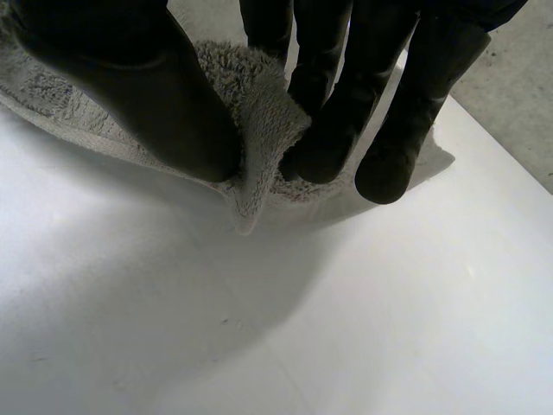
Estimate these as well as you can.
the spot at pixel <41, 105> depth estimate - 15.0 centimeters
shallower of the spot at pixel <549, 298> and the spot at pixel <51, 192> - the spot at pixel <51, 192>
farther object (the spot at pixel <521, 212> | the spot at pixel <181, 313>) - the spot at pixel <521, 212>
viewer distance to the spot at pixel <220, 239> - 16.6 centimeters
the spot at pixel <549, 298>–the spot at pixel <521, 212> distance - 12.2 centimeters
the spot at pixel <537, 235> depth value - 36.5 centimeters
